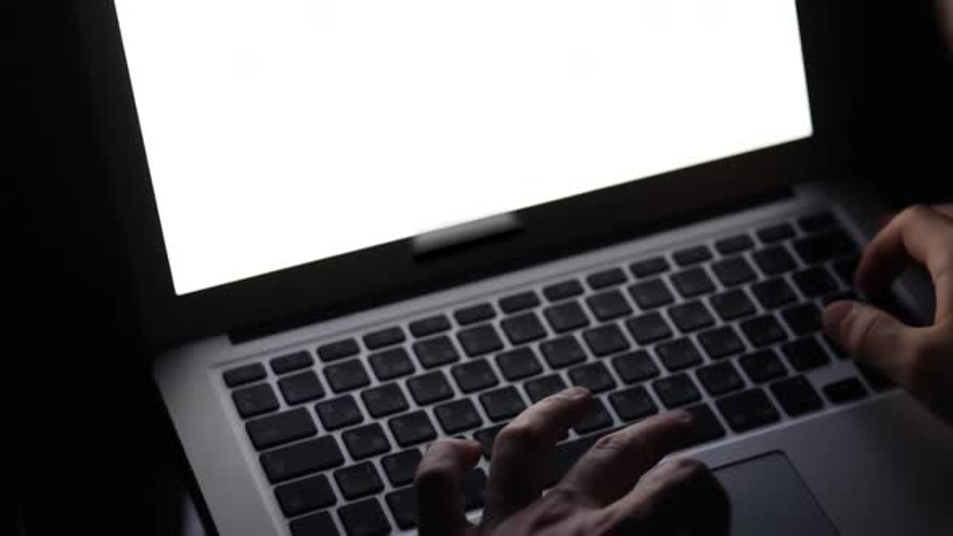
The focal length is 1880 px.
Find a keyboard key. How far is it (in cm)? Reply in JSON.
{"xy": [301, 459], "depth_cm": 70.1}
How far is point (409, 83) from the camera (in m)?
0.730
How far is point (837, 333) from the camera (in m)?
0.733
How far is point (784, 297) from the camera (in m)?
0.763
